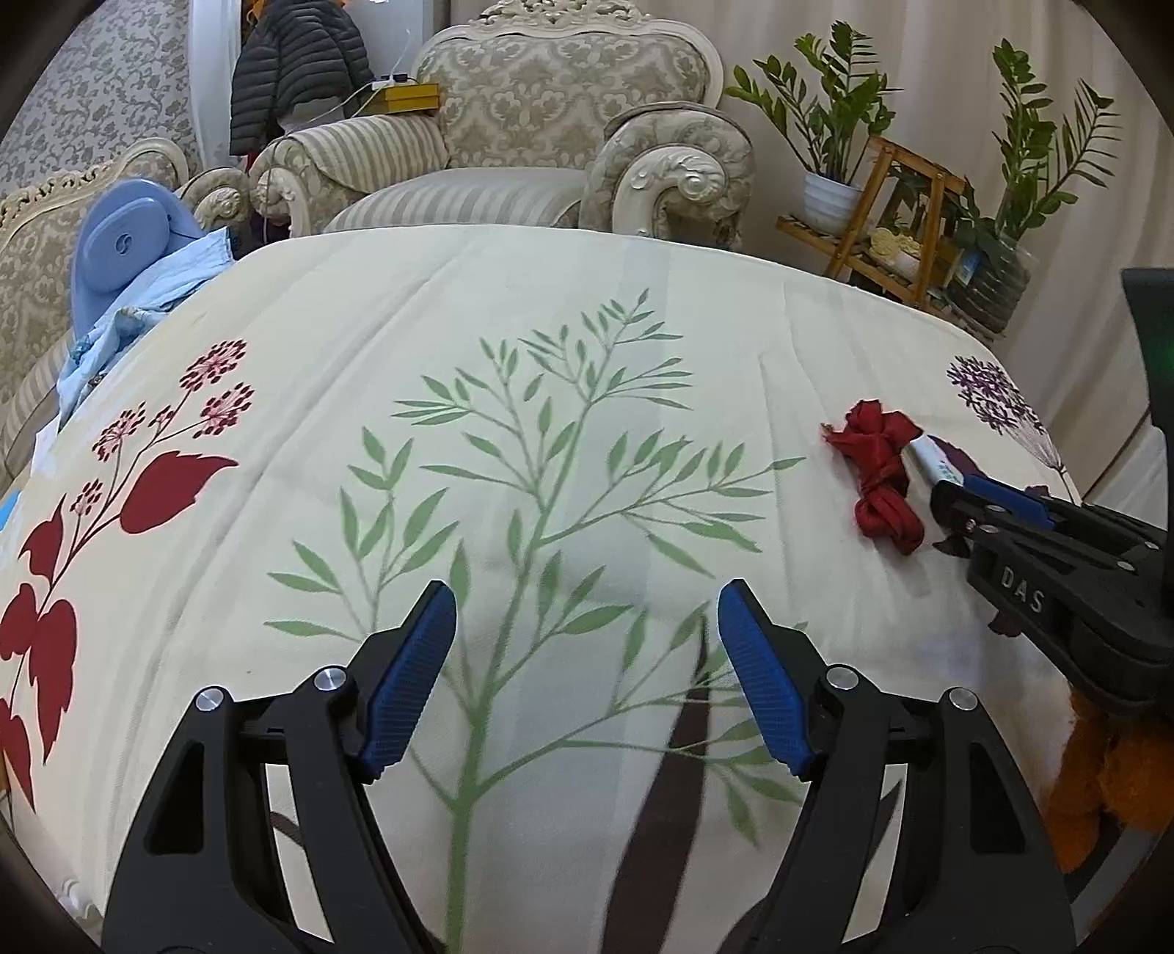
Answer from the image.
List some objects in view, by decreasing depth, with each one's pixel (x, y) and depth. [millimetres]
1. ornate armchair: [594, 114]; 1079 mm
2. wooden plant stand: [847, 252]; 774 mm
3. red cloth: [874, 439]; 156 mm

